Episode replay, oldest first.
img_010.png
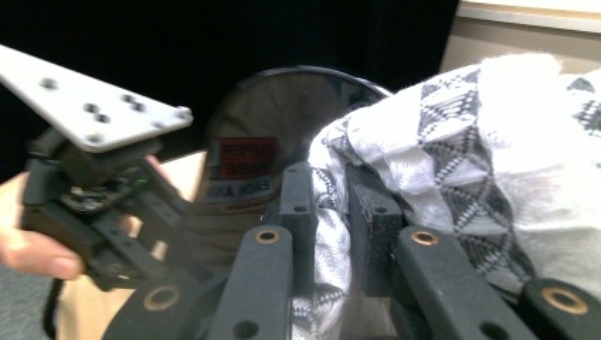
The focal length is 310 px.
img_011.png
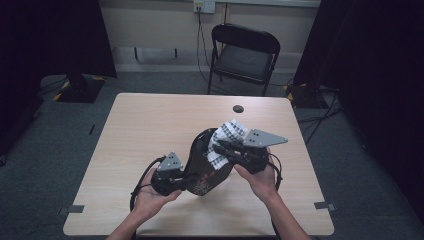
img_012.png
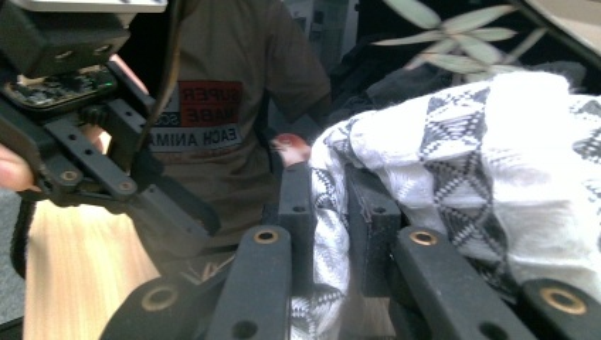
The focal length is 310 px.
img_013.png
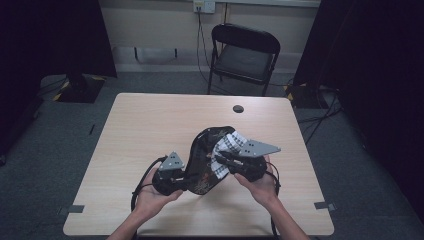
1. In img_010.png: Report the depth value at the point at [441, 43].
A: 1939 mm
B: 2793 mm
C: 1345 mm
C
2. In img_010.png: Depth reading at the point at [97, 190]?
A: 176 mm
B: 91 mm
A
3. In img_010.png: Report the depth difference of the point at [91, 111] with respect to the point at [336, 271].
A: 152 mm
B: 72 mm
B
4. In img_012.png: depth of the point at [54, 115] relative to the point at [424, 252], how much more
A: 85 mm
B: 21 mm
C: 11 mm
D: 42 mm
A
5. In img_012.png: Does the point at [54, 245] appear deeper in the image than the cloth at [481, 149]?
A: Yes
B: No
A
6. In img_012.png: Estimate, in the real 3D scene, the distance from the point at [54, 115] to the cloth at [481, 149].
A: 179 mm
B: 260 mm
A
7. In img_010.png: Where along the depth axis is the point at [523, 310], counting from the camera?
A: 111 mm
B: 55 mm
B
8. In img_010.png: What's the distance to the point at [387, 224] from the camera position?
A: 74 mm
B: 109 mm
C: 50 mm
A
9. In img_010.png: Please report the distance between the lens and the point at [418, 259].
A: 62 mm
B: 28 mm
A
